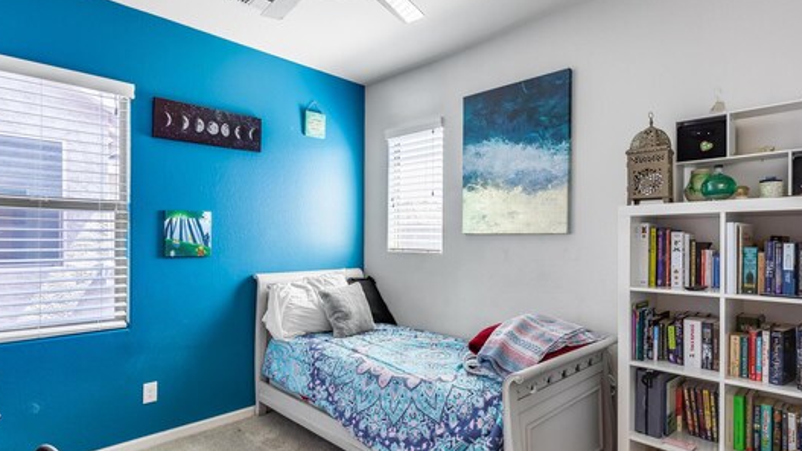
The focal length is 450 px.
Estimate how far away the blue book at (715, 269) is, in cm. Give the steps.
Edges: (716, 251), (714, 289)
Actual span ≈ 15.8 cm
Span in the image = √((716 − 714)² + (289 − 251)²) = 38 px
Depth = focal length × actual span / span in the image = 450 × 15.8 / 38 = 187.1 cm
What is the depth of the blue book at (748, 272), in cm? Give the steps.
Edges: (750, 245), (749, 293)
Actual span ≈ 19.2 cm
Span in the image = √((750 − 749)² + (293 − 245)²) = 48 px
Depth = focal length × actual span / span in the image = 450 × 19.2 / 48 = 180.0 cm
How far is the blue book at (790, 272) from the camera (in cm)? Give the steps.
Edges: (789, 241), (789, 296)
Actual span ≈ 20.5 cm
Span in the image = 296 − 241 = 55 px
Depth = focal length × actual span / span in the image = 450 × 20.5 / 55 = 167.7 cm
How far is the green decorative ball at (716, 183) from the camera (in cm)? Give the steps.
Edges: (700, 186), (737, 186)
Actual span ≈ 15.3 cm
Span in the image = 737 − 700 = 37 px
Depth = focal length × actual span / span in the image = 450 × 15.3 / 37 = 186.1 cm
